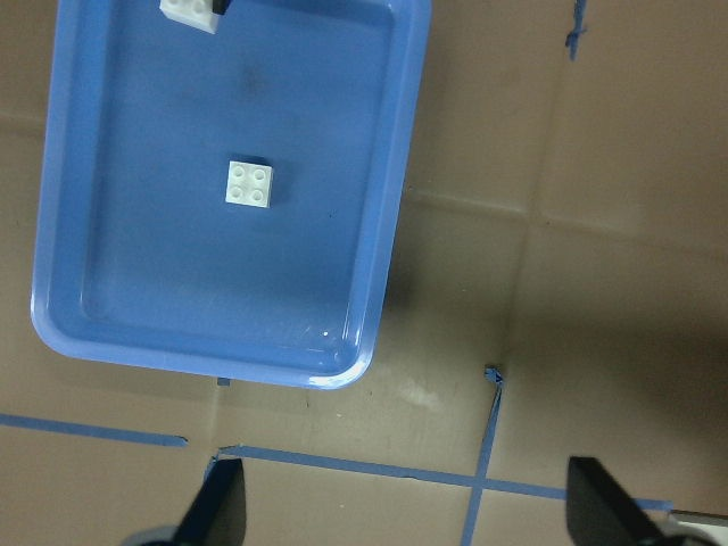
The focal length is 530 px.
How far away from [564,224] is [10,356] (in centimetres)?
48.2

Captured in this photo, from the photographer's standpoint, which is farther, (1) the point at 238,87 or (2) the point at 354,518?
(2) the point at 354,518

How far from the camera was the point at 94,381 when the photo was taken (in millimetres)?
448

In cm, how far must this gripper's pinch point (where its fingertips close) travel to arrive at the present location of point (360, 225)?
29.9

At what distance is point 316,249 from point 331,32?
0.173 metres

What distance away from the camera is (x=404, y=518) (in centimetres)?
48.7

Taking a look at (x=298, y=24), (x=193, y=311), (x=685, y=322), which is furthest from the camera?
(x=685, y=322)

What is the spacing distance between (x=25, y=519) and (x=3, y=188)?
0.945 feet

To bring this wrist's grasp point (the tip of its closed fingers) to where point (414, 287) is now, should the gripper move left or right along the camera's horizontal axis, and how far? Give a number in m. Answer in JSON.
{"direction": "right", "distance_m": 0.029}

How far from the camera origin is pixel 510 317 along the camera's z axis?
1.526ft

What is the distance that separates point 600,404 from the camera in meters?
0.483

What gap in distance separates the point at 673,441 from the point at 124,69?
0.579 metres

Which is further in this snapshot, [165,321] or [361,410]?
[361,410]

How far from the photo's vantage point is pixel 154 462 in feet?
1.515

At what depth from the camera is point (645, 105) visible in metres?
0.446

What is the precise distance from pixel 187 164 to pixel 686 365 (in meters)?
0.475

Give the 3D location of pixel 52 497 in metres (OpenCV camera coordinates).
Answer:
(-0.275, 0.195, 0.460)

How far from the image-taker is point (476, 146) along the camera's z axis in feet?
1.443

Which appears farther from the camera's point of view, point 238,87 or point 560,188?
point 560,188

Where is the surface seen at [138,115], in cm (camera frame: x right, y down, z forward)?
(-18.1, -12.6, 41.6)

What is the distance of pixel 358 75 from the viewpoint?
0.423 meters

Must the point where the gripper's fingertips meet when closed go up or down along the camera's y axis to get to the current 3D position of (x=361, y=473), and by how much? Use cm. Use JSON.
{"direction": "down", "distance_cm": 12.2}

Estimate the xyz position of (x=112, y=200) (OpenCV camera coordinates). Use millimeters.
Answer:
(-205, -60, 425)

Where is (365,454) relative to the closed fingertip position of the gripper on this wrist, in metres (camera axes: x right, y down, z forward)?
(-0.014, 0.104, 0.315)

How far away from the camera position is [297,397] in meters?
0.463

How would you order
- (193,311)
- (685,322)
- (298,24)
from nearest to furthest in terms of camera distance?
(298,24) < (193,311) < (685,322)

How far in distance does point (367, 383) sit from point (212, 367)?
13.4 cm
